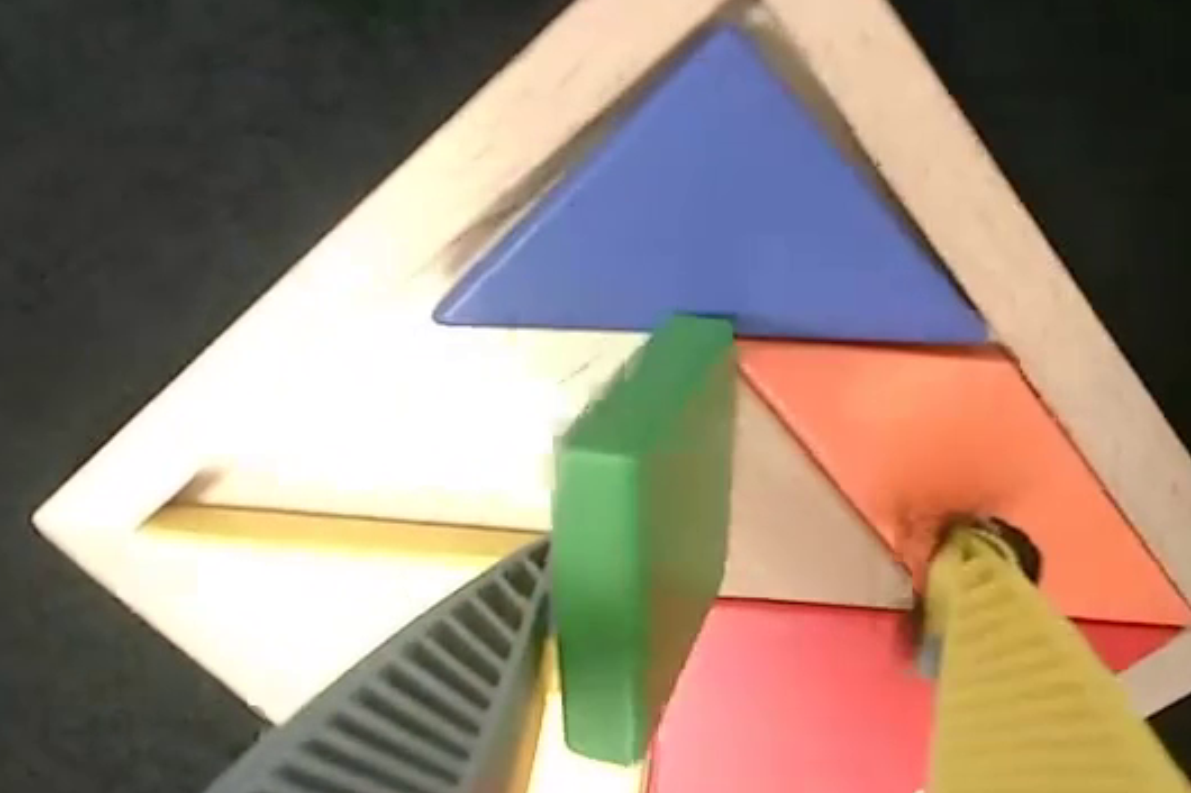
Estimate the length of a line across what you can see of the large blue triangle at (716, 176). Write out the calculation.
Physical size ≈ 3.1 cm
Edges: (711, 312), (722, 29)
Size in pixels = √((722 - 711)² + (312 - 29)²) = 283 px
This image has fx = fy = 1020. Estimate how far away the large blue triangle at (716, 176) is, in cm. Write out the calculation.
Depth = focal length × physical size / size in pixels = 1020 × 3.1 / 283 = 11.2 cm
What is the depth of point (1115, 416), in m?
0.125
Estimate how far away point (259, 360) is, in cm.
12.4
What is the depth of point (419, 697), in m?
0.094
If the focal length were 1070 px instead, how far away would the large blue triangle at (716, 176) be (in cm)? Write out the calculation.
Depth = focal length × physical size / size in pixels = 1070 × 3.1 / 283 = 11.7 cm
